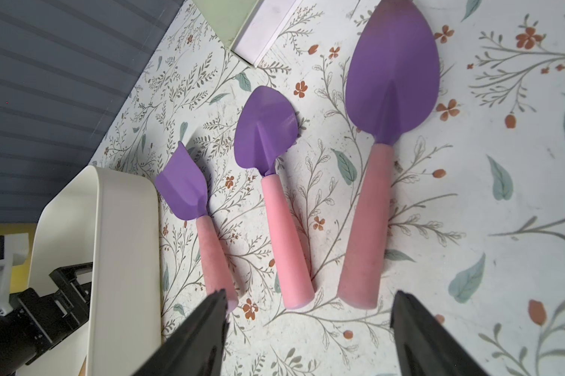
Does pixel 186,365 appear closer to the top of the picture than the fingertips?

no

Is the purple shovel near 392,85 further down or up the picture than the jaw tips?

up

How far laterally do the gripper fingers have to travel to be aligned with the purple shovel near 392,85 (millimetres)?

right: 62 mm

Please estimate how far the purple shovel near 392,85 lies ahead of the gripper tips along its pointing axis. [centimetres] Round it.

~14 cm

